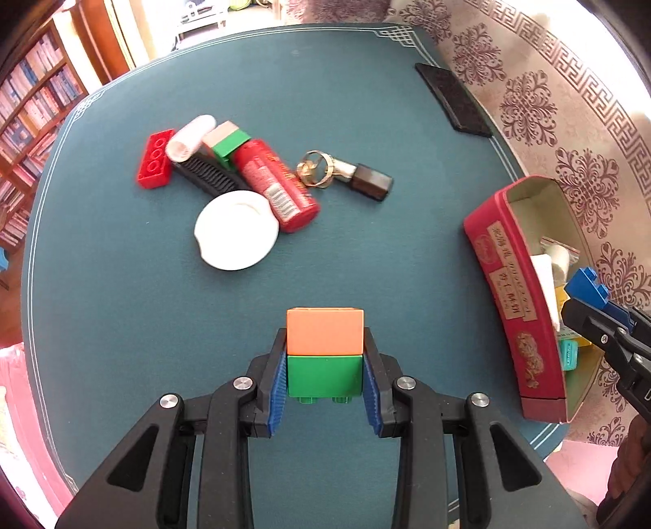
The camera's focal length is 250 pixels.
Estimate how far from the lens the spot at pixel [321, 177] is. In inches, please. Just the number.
8.4

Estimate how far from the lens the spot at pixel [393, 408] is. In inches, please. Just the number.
2.7

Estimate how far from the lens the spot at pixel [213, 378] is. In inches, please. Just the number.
6.6

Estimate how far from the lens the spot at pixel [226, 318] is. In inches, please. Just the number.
7.1

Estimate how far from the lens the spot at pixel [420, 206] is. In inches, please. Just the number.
8.5

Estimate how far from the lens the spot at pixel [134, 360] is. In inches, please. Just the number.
6.6

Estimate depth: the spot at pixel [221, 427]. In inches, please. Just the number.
2.2

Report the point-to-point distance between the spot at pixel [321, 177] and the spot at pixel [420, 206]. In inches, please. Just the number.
3.8

